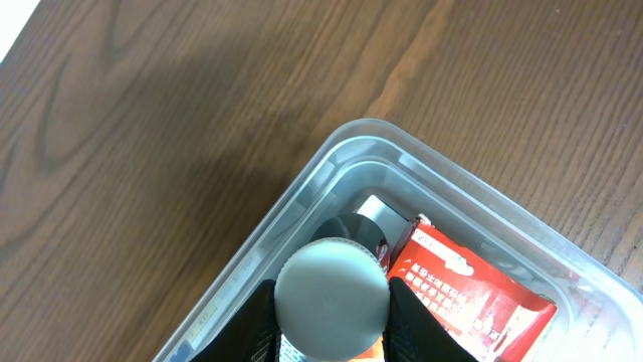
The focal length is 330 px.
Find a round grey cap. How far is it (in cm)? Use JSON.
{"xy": [332, 296], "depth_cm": 8.3}
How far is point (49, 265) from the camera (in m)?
0.258
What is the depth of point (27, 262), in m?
0.261
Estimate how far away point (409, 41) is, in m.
0.239
